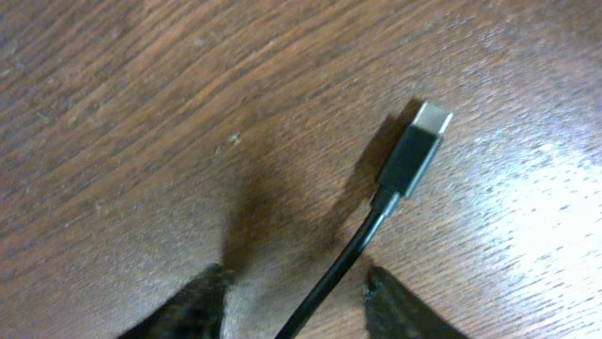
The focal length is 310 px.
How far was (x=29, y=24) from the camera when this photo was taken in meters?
0.090

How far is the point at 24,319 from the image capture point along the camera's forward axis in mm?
114

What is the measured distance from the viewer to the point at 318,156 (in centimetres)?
9.3

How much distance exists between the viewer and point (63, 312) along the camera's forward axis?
112mm

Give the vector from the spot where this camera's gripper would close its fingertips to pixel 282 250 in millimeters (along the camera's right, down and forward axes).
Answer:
(-5, -8, 6)

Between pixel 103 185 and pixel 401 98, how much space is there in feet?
0.322

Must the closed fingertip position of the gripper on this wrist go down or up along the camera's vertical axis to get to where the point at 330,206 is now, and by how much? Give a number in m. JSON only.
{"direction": "up", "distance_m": 0.023}

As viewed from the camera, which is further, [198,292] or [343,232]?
[343,232]

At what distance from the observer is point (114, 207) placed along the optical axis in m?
0.102

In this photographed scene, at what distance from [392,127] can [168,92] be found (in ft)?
0.222

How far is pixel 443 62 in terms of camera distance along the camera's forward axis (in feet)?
0.279

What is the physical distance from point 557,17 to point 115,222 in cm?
14.5

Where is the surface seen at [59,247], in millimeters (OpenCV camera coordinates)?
(-84, 28, 106)

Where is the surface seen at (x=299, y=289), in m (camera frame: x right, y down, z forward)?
(0.000, 0.041, 0.104)

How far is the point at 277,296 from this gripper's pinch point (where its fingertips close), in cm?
1.5

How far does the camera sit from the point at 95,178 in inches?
3.92

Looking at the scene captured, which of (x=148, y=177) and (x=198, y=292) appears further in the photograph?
(x=148, y=177)

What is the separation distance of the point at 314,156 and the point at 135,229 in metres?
0.065

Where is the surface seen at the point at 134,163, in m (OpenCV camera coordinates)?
(-0.053, -0.002, 0.098)

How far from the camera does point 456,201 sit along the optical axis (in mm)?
93

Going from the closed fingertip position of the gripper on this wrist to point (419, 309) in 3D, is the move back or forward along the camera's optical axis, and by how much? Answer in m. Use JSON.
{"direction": "back", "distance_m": 0.029}

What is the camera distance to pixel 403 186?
0.281 feet

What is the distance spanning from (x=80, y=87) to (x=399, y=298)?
109 millimetres
